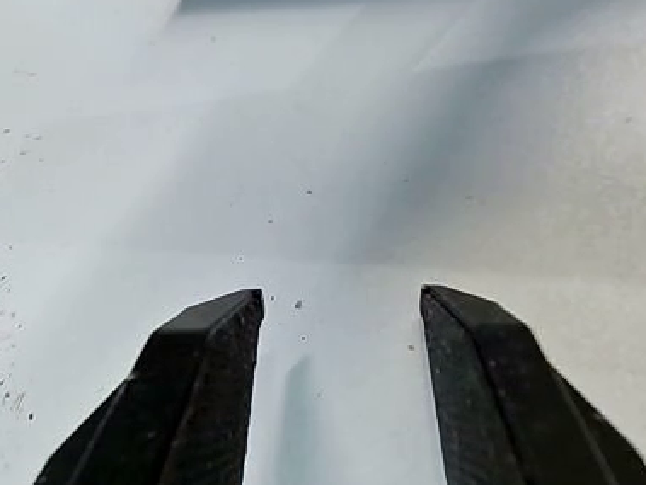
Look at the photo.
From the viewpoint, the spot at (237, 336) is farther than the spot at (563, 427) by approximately 25 millimetres.
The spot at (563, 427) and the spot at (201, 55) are 177 millimetres apart.
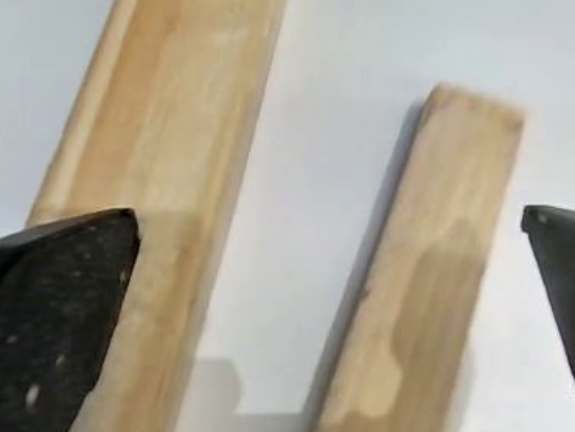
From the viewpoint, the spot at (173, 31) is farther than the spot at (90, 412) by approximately 22 millimetres.
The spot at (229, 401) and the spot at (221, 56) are 87 millimetres apart.
